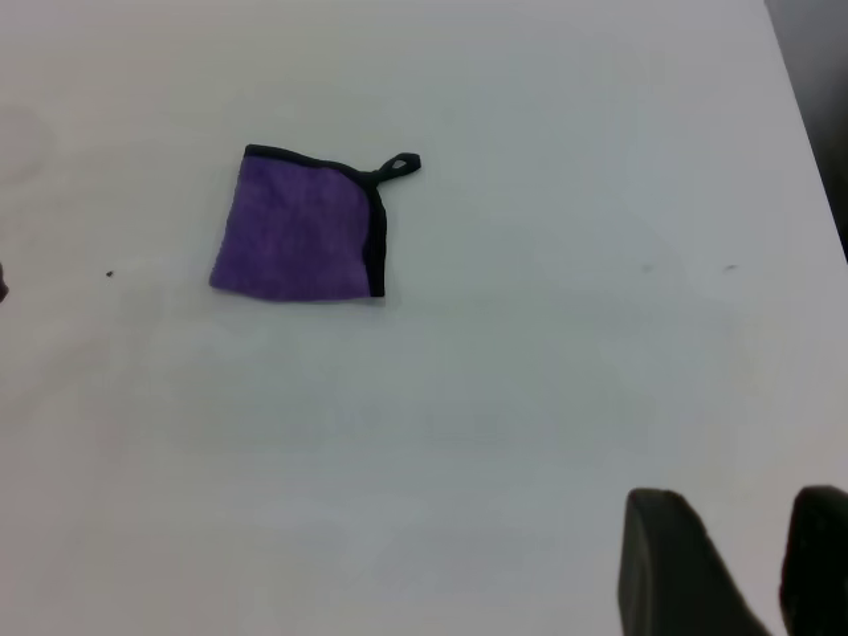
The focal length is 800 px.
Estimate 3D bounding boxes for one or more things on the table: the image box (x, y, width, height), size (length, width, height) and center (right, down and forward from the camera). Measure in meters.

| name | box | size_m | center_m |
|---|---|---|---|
| purple cloth | [209, 156, 162, 145] | [0.104, 0.104, 0.019] | [-0.086, -0.061, 0.566] |

